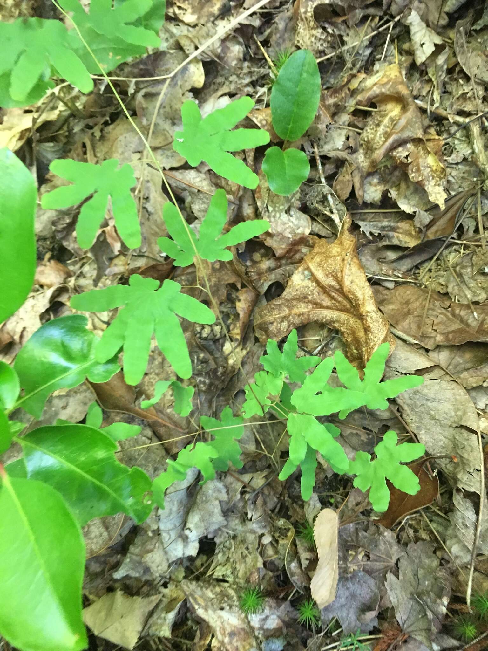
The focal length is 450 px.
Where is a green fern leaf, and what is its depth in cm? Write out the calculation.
Pixel: (145, 323)
Edges: (71, 304), (214, 321)
Apparent span = √((214 − 71)² + (321 − 304)²) = 144 px
Actual span ≈ 5.5 cm
Distance = focal length × actual span ÷ apparent span = 450 × 5.5 ÷ 144 = 17.2 cm
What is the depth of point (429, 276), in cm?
25.3
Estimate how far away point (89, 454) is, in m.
0.171
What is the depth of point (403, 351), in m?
0.241
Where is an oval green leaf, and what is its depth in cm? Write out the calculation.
Pixel: (85, 472)
Edges: (25, 435), (150, 511)
Apparent span = √((150 − 25)² + (511 − 435)²) = 146 px
Actual span ≈ 5.5 cm
Distance = focal length × actual span ÷ apparent span = 450 × 5.5 ÷ 146 = 17.0 cm
